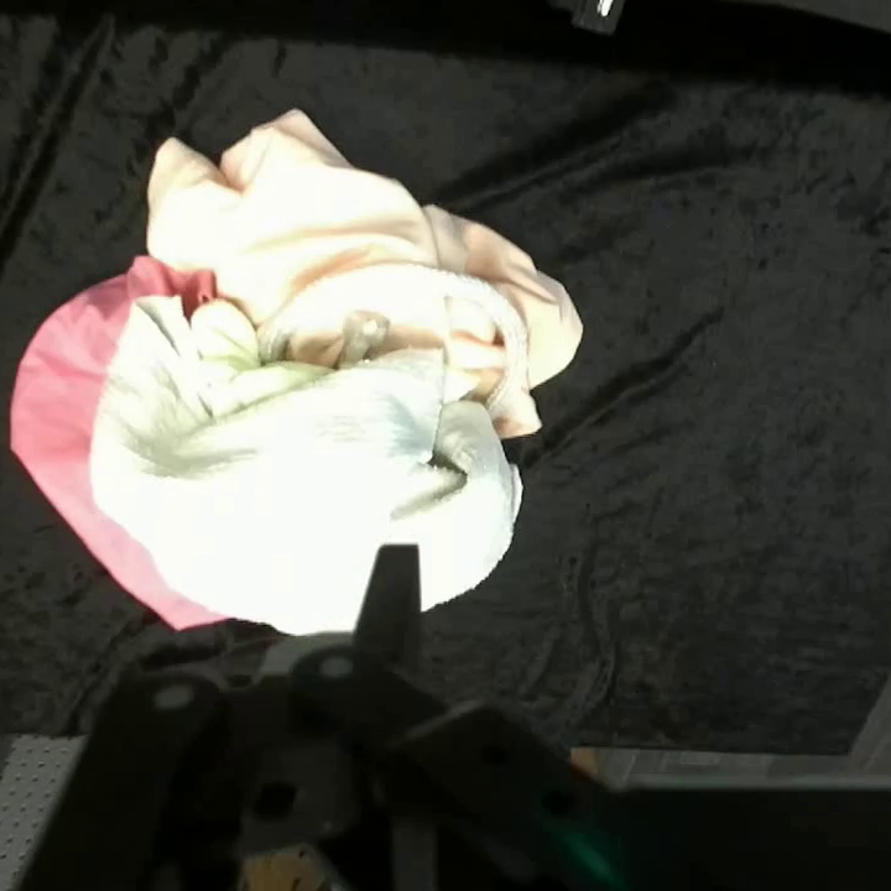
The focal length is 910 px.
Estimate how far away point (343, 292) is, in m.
0.473
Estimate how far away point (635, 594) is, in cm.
72.9
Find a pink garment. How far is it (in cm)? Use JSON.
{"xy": [285, 220], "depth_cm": 47.7}
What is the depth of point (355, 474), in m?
0.487
